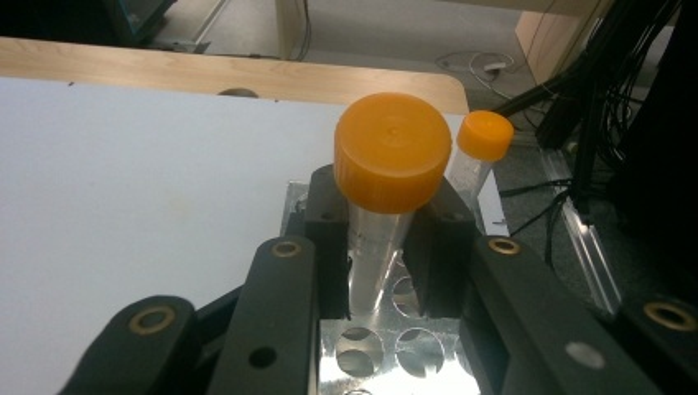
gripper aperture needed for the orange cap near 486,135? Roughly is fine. 2 centimetres
